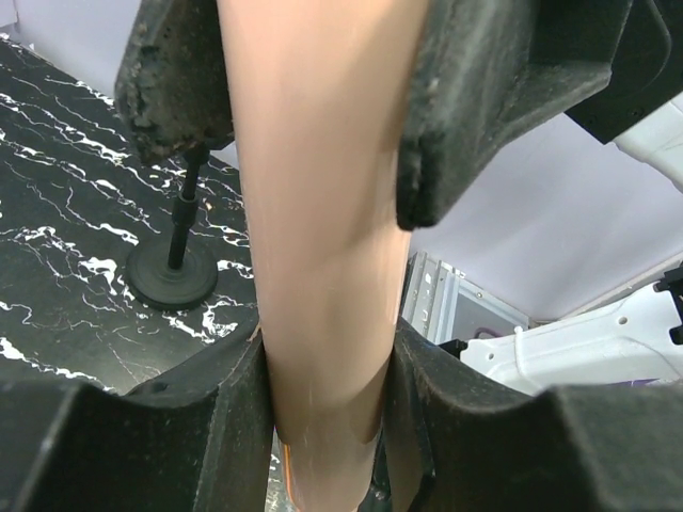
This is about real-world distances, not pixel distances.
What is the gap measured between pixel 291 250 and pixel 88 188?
0.573m

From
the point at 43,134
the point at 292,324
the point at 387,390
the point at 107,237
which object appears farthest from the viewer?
the point at 43,134

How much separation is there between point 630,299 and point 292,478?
327mm

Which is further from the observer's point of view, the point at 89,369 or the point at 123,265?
the point at 123,265

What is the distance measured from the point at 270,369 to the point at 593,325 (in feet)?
1.104

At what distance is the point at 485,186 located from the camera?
59.3 cm

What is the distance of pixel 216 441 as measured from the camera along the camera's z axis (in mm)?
62

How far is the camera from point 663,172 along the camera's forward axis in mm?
211

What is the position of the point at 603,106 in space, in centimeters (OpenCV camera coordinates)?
(11.5, -6.5, 17.6)

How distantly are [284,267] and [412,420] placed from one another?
3.8 centimetres

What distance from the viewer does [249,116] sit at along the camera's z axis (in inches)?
2.56

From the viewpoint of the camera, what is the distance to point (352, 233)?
0.227ft

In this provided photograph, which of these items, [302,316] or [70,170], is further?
[70,170]

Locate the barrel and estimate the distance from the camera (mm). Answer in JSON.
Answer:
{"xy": [320, 267], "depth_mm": 74}

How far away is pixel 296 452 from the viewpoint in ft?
0.378

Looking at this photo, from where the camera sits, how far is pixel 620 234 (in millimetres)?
589

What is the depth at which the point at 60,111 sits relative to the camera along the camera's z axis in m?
0.594

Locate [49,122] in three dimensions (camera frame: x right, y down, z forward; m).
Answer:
(-0.397, -0.192, 0.577)
